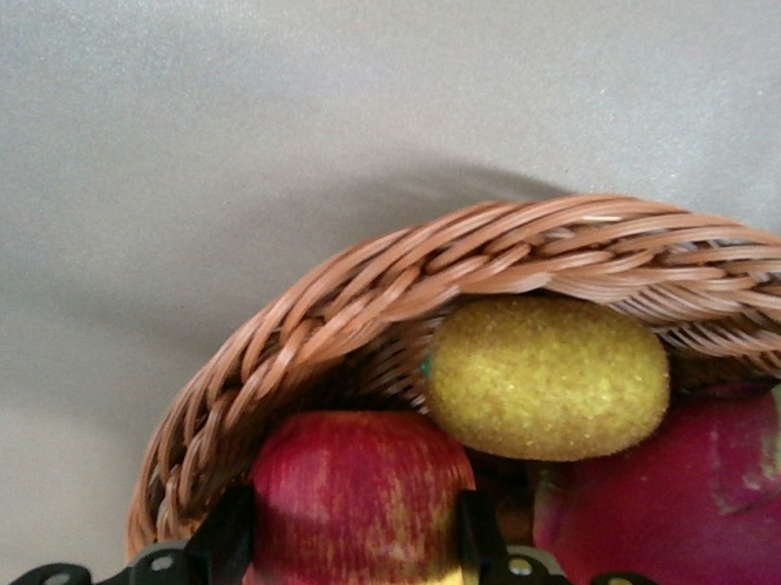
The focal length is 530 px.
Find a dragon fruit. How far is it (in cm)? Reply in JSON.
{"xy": [688, 492], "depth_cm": 13.1}
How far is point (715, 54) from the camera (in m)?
0.163
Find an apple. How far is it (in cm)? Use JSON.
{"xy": [358, 512], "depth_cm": 13.6}
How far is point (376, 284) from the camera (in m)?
0.125
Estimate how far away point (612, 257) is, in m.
0.126
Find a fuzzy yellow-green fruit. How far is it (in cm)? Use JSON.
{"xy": [546, 376], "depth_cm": 13.0}
